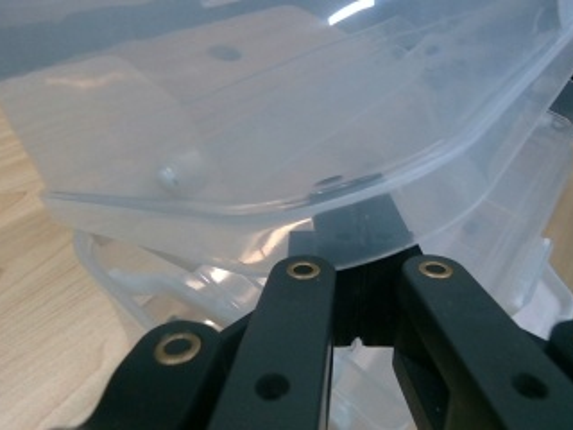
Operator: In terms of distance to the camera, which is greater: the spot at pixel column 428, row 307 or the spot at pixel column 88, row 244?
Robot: the spot at pixel column 88, row 244
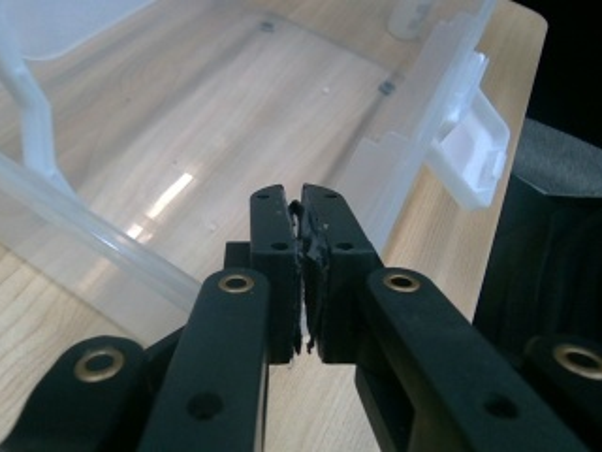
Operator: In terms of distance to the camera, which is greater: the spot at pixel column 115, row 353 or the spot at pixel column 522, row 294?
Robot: the spot at pixel column 522, row 294
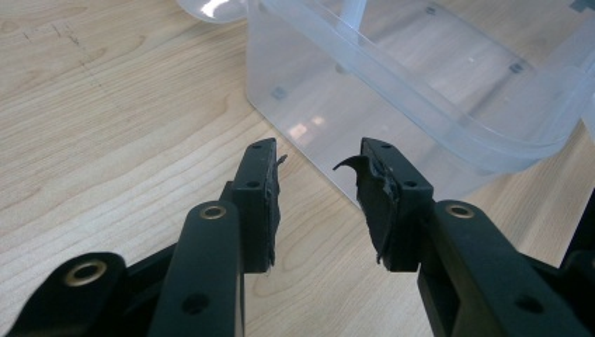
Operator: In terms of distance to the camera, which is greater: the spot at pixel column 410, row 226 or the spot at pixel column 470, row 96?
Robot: the spot at pixel column 470, row 96
